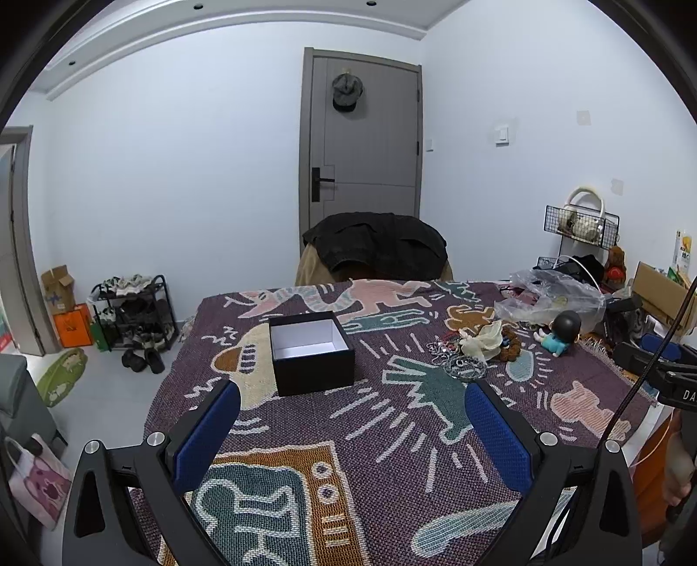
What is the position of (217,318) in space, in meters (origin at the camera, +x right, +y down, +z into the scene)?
(-0.277, 0.032, 0.508)

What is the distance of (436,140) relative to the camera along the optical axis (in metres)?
1.515

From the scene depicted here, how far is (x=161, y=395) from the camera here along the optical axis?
280mm

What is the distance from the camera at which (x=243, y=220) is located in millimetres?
1624

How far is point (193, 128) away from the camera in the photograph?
1.253 m

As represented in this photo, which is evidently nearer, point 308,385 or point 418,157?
point 308,385

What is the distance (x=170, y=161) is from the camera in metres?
1.294

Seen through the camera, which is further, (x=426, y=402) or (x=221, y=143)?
(x=221, y=143)

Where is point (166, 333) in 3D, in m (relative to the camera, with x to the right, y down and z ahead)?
(-1.323, 0.219, 1.594)

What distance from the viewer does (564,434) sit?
0.771 feet

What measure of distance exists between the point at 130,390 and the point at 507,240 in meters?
2.258

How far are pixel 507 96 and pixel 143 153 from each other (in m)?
2.190

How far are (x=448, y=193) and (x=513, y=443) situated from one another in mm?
1729

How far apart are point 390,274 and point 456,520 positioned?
76.1 cm

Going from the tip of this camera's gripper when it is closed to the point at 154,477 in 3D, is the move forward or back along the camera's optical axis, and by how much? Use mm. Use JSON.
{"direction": "back", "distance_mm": 86}

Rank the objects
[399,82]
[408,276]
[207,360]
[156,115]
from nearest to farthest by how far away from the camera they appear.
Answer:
1. [207,360]
2. [408,276]
3. [156,115]
4. [399,82]

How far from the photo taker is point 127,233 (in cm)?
137.2

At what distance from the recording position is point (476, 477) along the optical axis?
8.29 inches

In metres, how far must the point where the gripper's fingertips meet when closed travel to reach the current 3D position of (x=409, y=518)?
0.174

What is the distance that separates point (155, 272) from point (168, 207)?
485mm

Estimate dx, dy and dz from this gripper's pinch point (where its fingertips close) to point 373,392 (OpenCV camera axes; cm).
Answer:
(3.0, 8.4, 21.3)

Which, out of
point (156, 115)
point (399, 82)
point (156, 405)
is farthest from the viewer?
point (399, 82)

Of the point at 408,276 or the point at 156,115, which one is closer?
the point at 408,276

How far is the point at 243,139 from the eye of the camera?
4.580 ft

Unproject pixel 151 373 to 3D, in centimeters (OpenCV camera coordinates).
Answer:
(-127.8, 45.6, 133.5)

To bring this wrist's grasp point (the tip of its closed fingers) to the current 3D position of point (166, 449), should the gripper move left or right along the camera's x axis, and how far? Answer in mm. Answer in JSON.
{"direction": "left", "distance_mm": 55}

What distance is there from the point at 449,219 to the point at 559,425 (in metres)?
1.515
